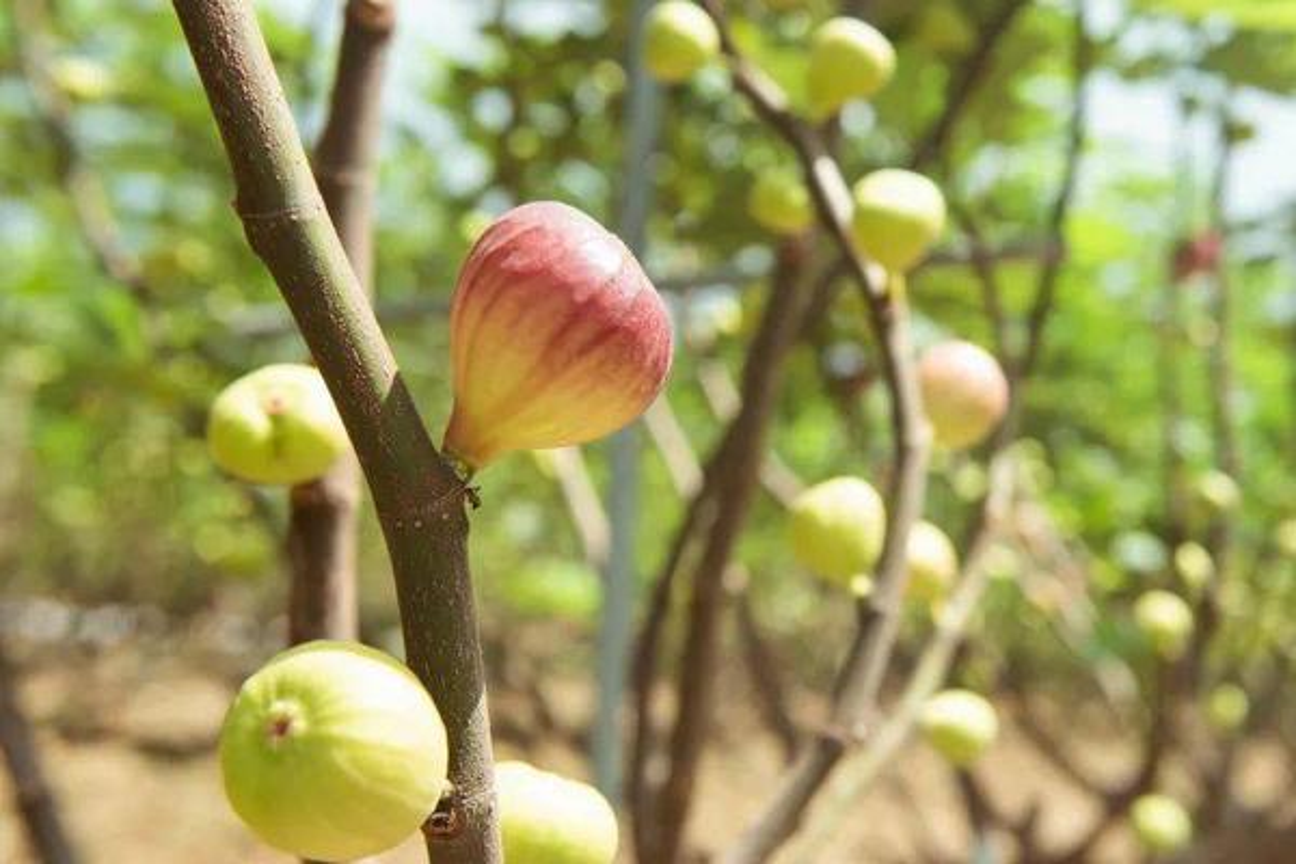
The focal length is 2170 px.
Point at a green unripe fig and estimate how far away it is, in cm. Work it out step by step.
Position in the image: (277, 426)
Edges: (208, 433), (340, 420)
Size in pixels = sqrt((340 - 208)**2 + (433 - 420)**2) = 133 px
Actual size ~ 3.3 cm
Distance from the camera = focal length * actual size / size in pixels = 2170 * 3.3 / 133 = 53.8 cm
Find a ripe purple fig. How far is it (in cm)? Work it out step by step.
Position in the image: (551, 335)
Edges: (480, 467), (590, 219)
Size in pixels = sqrt((590 - 480)**2 + (467 - 219)**2) = 271 px
Actual size ~ 5.8 cm
Distance from the camera = focal length * actual size / size in pixels = 2170 * 5.8 / 271 = 46.4 cm
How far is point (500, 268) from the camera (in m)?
0.462
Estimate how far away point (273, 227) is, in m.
0.427
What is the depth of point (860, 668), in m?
0.636
